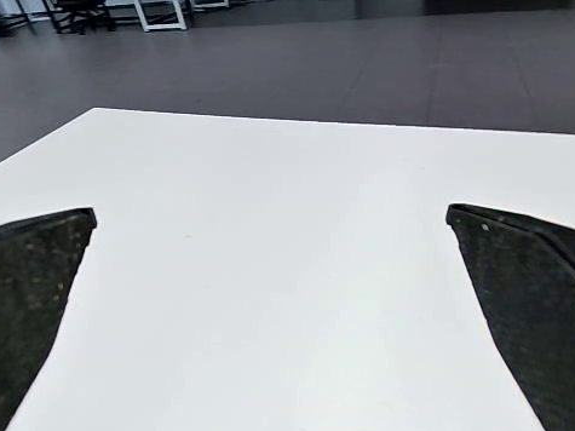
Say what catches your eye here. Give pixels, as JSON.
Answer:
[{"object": "dark floor", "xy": [396, 49]}]

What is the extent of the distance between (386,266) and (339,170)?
13.8 centimetres

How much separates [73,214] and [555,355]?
4.15 inches

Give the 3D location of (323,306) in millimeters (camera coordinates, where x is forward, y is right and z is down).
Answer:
(248, 24, 61)

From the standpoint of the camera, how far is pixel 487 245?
3.17 inches

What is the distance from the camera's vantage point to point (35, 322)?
7.7 centimetres

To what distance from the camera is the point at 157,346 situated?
0.238 meters

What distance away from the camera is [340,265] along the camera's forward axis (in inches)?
10.83

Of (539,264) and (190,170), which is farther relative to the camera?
(190,170)

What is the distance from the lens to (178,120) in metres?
0.533

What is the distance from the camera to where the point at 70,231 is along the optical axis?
89 millimetres

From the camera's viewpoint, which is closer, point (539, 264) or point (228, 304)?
point (539, 264)

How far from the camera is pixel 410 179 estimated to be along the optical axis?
34.8cm

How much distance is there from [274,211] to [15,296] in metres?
0.271

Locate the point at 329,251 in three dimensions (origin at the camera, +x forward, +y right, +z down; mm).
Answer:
(288, 33, 28)

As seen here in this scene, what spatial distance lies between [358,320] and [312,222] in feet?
0.345

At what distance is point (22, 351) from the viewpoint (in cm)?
7.3

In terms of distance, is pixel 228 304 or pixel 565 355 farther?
pixel 228 304
